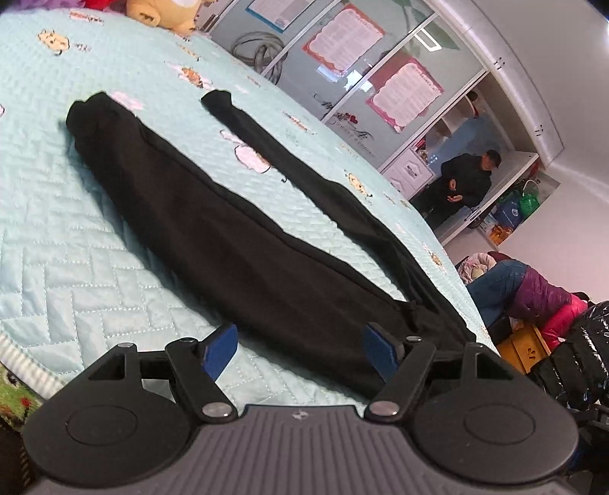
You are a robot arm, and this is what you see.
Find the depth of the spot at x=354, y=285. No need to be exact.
13 in.

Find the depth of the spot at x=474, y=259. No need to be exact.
69 in.

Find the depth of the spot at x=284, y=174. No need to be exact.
18 in.

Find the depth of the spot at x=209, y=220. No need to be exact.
9 in.

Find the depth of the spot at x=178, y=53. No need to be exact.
23 in.

